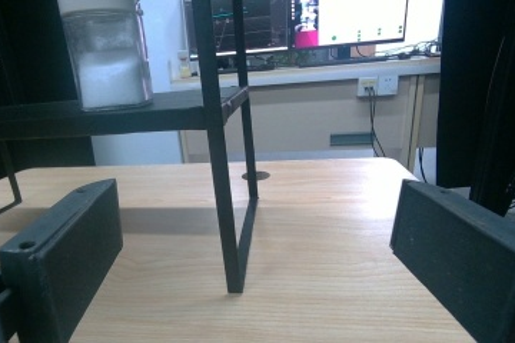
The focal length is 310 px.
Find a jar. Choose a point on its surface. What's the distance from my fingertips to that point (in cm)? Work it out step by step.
Where the fingertips would meet: pixel (253, 189), depth: about 11.2 cm
Jar: pixel (100, 22), depth: about 21.8 cm
Forward = object depth - fingertip depth = 21.8 - 11.2 = 10.6 cm
Right of the fingertips: about -9.9 cm
Down from the fingertips: about -11.2 cm
Straight-line distance = sqrt(forward^2 + right^2 + down^2) = sqrt(10.6^2 + (-9.9)^2 + (-11.2)^2) = 18.3 cm
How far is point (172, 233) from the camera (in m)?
0.38
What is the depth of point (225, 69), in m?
1.83
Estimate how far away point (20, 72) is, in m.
1.56
